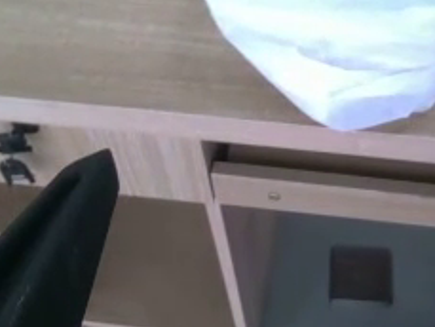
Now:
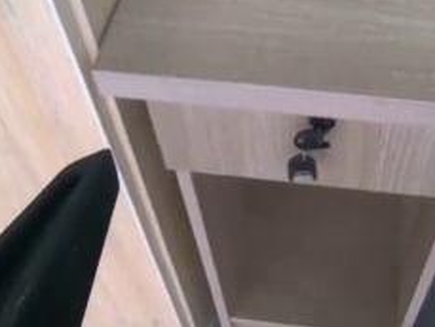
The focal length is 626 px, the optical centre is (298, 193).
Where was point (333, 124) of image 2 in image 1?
[36, 129]
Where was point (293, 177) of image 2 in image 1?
[12, 181]
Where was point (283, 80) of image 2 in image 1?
out of view
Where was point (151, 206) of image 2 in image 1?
out of view
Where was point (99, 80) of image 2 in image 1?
out of view
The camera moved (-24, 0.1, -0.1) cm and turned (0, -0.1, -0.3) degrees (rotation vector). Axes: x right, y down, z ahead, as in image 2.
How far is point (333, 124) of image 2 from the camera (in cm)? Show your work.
Match in image 1: (36, 129)
Lens distortion: small
Corrected for the turn = (36, 129) rotated by (0, 0.1, 0.3) degrees = (38, 128)
Disparity in x = 38 - 333 = -295 px
Pixels from centre = 38 - 298 = -260 px
Depth = (focal length * move right - pixels from centre * move ahead) / disparity = (626 * (-24) - (-260) * (-0.1)) / (-295) = (-15024 - 26) / (-295) = -15050 / (-295) = 51.0 cm
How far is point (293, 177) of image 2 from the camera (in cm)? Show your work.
Match in image 1: (12, 181)
Lens distortion: small
Corrected for the turn = (12, 181) rotated by (0, 0.1, 0.3) degrees = (13, 180)
Disparity in x = 13 - 293 = -280 px
Pixels from centre = 13 - 298 = -285 px
Depth = (focal length * move right - pixels from centre * move ahead) / disparity = (626 * (-24) - (-285) * (-0.1)) / (-280) = (-15024 - 28.5) / (-280) = -15052.5 / (-280) = 53.8 cm
